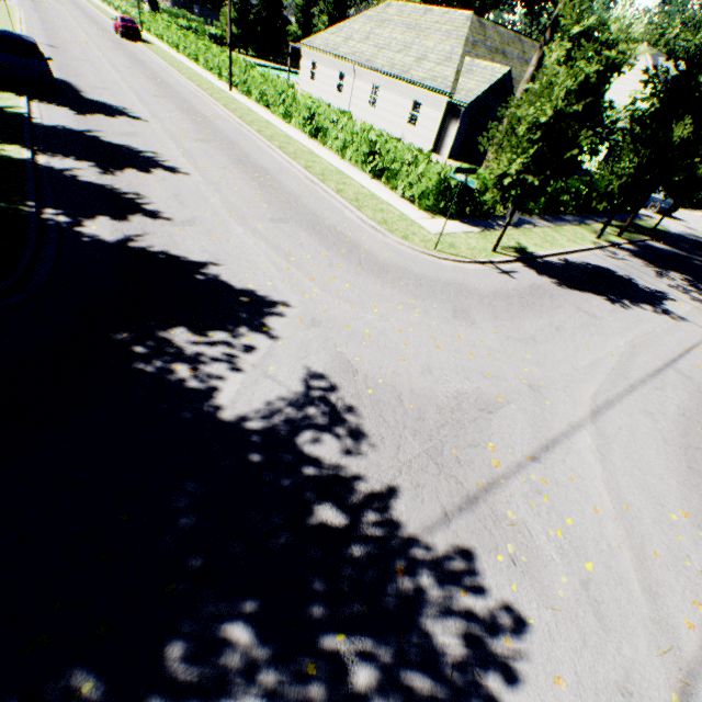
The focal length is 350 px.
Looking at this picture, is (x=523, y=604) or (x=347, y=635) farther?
(x=523, y=604)

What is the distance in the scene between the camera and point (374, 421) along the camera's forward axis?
5.70 m

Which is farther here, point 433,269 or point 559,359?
point 433,269

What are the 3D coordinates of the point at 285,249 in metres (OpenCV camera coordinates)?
(-1.75, -2.72, 9.40)

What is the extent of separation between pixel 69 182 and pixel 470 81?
76.2ft

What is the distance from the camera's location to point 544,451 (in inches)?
236

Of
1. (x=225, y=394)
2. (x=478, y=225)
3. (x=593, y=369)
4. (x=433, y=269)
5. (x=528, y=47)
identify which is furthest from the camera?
(x=528, y=47)

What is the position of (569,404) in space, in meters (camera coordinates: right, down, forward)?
(4.42, 1.07, 7.09)

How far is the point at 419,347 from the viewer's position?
7438 millimetres

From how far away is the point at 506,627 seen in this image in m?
3.91

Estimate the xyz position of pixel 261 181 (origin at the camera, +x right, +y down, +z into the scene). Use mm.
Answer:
(-3301, -6258, 12961)

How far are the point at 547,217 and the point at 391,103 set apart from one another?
1604cm

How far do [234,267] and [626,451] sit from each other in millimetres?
8836

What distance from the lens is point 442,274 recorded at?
10.3 meters

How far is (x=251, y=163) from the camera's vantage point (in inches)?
561

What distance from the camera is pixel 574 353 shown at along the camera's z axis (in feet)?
28.1

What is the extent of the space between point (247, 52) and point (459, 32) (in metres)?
39.9

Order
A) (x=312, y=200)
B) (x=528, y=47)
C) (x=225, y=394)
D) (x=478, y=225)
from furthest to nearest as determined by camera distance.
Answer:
1. (x=528, y=47)
2. (x=478, y=225)
3. (x=312, y=200)
4. (x=225, y=394)

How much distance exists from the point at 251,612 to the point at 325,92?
38972mm

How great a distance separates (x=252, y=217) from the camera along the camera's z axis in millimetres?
10461

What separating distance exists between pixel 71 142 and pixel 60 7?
57.2m

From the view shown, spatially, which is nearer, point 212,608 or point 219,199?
point 212,608

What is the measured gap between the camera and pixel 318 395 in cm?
585
